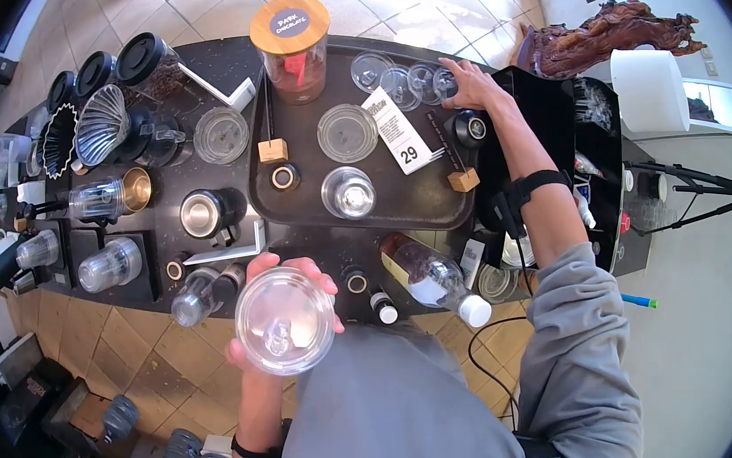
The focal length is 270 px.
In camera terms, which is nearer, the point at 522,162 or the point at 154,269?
the point at 522,162

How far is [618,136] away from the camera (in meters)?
0.372

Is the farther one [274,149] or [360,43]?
[360,43]

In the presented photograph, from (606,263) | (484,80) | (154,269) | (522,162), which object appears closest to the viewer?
(522,162)

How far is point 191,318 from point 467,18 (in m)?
2.040

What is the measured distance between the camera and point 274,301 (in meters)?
0.275

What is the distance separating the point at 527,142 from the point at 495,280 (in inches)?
16.82

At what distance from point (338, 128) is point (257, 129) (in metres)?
0.153

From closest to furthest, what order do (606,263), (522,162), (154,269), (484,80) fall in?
1. (522,162)
2. (484,80)
3. (154,269)
4. (606,263)

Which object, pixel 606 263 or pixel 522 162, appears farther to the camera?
pixel 606 263

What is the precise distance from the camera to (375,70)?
18.60 inches

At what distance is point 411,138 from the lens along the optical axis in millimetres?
456

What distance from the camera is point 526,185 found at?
296 millimetres

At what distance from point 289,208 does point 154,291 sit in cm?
37.1

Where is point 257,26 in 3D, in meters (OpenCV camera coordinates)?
(-0.133, -0.248, 0.246)

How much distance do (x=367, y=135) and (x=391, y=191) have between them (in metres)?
0.123

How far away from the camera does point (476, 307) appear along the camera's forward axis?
0.862 ft

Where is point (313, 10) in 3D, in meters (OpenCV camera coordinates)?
(-0.066, -0.271, 0.254)

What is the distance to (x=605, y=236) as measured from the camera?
48.9cm

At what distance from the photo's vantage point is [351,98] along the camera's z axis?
18.46 inches

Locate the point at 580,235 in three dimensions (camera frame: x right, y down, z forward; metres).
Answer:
(0.252, 0.007, 0.247)

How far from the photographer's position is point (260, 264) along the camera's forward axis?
229 millimetres

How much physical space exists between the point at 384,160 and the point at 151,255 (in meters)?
0.531
